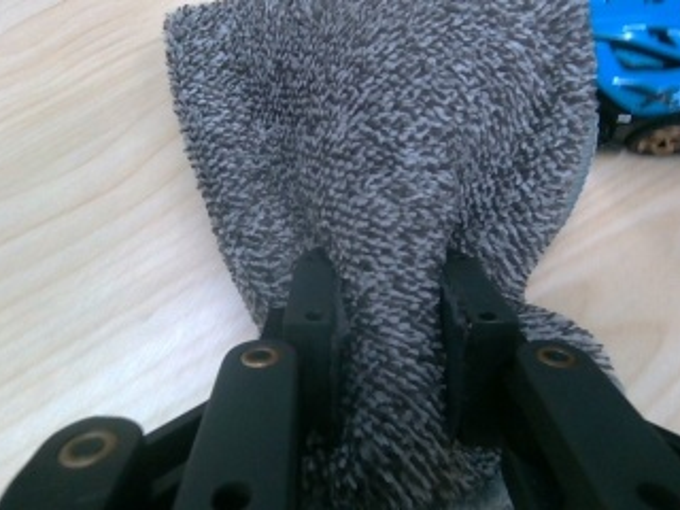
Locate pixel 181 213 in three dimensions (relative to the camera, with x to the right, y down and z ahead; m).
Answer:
(-0.047, -0.012, 0.136)

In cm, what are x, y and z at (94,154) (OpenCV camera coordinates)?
(-7.5, -3.1, 14.0)

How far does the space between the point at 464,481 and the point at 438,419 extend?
12 mm

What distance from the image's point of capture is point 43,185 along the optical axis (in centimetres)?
13.7

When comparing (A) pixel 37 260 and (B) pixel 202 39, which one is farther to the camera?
(A) pixel 37 260

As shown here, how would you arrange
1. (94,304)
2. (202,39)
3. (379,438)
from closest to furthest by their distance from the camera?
(379,438), (202,39), (94,304)

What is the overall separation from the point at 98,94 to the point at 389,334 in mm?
124

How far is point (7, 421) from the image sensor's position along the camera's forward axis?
12.1 centimetres

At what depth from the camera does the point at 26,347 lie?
0.12 meters

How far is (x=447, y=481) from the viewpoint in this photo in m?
0.08

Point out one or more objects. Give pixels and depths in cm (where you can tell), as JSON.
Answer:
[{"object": "car", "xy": [672, 64], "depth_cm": 12.6}, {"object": "cloth", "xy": [377, 137]}]

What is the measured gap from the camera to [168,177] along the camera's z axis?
5.46 inches

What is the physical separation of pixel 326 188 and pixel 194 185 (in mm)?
61

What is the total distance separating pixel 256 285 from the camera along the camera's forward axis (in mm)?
99

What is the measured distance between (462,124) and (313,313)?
48 millimetres

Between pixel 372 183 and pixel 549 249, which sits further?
pixel 549 249

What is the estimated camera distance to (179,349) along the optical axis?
0.13 m

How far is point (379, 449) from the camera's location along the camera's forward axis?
0.08m
